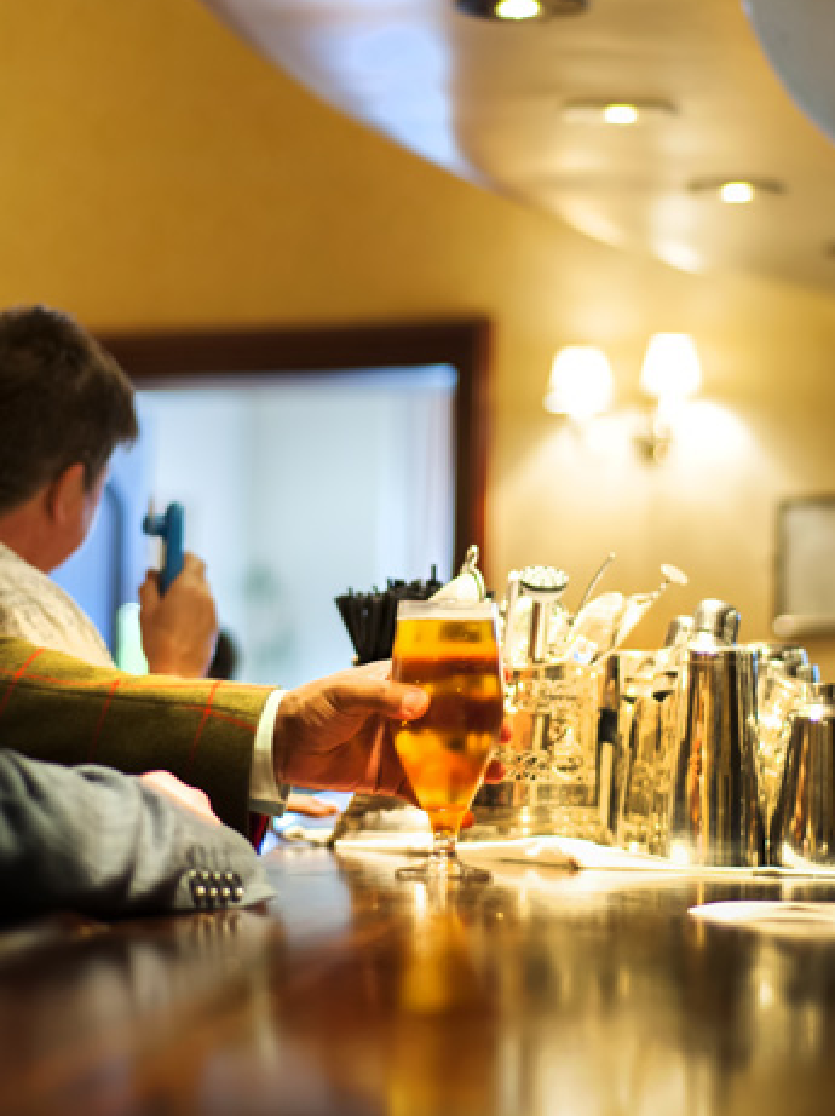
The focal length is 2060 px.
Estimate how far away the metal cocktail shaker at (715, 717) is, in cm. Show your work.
Edges: (715, 599), (715, 866)
Actual size ~ 23.9 cm
Size in the image = 866 - 599 = 267 px
Distance = focal length * actual size / size in the image = 2060 * 23.9 / 267 = 184.4 cm
